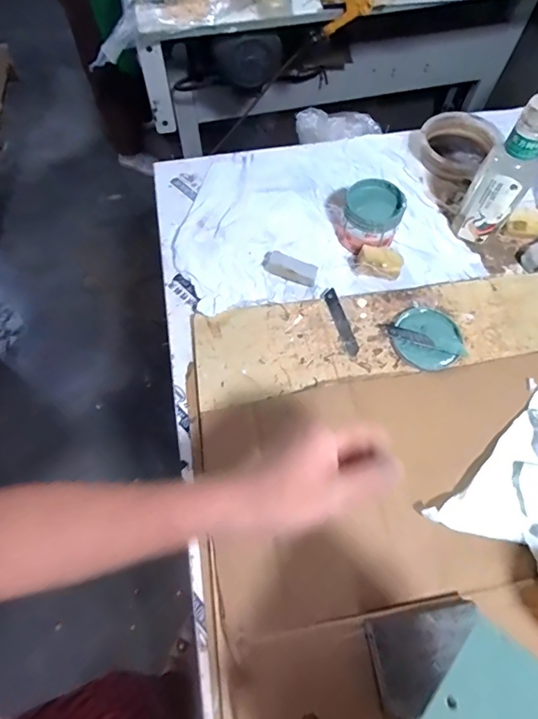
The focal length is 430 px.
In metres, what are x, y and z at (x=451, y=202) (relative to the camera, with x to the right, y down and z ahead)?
(0.284, -0.245, 0.667)

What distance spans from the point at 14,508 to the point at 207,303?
324 millimetres

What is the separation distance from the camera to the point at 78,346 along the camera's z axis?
1493mm

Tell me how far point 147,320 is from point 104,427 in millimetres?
384

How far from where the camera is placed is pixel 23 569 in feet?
1.019

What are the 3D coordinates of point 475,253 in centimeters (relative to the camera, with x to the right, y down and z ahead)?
(29.7, -15.5, 62.4)

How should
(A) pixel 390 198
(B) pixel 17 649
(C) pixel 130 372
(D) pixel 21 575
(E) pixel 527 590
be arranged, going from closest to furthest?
1. (D) pixel 21 575
2. (E) pixel 527 590
3. (A) pixel 390 198
4. (B) pixel 17 649
5. (C) pixel 130 372

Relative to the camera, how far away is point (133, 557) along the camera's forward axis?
1.072 ft

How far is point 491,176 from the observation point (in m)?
0.533

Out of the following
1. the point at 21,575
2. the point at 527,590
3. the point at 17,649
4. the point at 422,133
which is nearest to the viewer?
the point at 21,575

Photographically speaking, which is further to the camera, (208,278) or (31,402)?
(31,402)

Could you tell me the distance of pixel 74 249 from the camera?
170.5 cm

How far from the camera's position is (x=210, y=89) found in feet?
4.372

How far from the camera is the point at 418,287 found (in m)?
0.590

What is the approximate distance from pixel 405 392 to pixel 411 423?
0.121 ft

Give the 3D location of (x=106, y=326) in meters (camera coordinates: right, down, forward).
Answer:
(-0.586, -0.120, 1.519)

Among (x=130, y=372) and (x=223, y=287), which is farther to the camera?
(x=130, y=372)

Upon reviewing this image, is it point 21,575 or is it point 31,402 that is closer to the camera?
point 21,575

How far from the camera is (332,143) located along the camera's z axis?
707 millimetres

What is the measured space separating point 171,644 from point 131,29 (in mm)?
1451

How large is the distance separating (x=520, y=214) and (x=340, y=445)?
513mm

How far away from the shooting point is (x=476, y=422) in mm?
504

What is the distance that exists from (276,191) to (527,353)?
1.354ft
